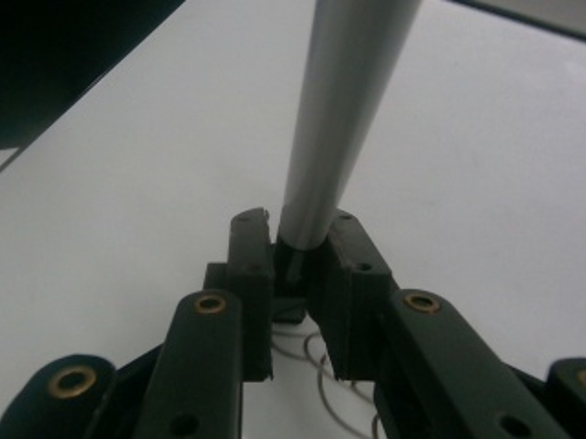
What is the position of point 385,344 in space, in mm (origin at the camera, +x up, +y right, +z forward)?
(-24, 17, 77)

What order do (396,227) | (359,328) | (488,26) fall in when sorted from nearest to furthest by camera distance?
(359,328) → (396,227) → (488,26)

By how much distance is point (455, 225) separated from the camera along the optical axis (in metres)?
0.13

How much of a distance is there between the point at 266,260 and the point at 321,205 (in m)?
0.02

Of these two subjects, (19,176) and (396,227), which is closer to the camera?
(396,227)

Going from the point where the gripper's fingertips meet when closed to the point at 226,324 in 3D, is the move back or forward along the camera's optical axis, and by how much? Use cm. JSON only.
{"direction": "back", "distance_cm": 4.7}

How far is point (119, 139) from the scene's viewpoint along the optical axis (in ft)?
0.55

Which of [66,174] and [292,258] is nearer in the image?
[292,258]

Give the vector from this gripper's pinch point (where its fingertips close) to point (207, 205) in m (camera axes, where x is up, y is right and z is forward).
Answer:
(0.012, -0.030, 0.032)

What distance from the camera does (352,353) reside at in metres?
0.08

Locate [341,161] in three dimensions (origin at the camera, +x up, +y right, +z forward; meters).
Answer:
(0.010, 0.008, 0.067)

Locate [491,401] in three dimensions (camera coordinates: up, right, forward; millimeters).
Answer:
(-23, 25, 52)

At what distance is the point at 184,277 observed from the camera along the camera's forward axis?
5.26 inches

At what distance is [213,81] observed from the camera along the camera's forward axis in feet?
0.57

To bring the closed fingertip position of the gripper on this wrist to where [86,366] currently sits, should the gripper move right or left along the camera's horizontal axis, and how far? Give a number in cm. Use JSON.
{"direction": "left", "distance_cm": 2.9}

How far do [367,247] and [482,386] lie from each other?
0.04 meters

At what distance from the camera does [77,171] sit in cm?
16.6

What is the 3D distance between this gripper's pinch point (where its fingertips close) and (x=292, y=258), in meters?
0.02

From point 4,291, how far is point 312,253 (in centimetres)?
13.1

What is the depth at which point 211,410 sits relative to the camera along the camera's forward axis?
4.9cm

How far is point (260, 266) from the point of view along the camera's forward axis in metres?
0.08

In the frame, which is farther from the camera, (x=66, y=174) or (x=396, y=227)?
(x=66, y=174)

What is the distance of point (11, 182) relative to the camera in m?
0.17

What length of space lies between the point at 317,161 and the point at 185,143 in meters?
0.11

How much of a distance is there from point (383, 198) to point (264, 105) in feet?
0.21

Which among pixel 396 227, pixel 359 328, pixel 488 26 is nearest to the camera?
pixel 359 328

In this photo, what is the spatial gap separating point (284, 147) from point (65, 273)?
3.81 inches
